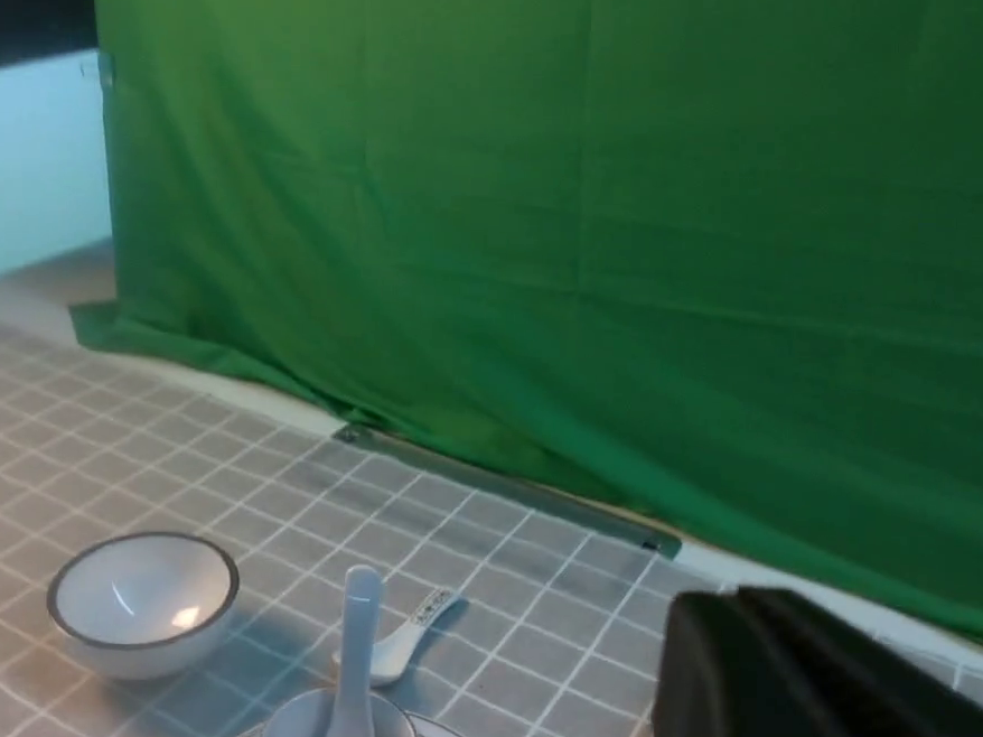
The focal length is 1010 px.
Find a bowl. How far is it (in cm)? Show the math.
Position in the image: (143, 589)
Opposite edges: (47, 605), (232, 605)
Size in the image = 232 - 47 = 185 px
Actual size ~ 10.8 cm
Distance from the camera = focal length * actual size / size in the image = 1010 * 10.8 / 185 = 59.0 cm
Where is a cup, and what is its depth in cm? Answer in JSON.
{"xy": [292, 735], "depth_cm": 48.2}
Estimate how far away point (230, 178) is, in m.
0.92
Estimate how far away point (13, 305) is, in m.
1.13
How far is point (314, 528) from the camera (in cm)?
76.2
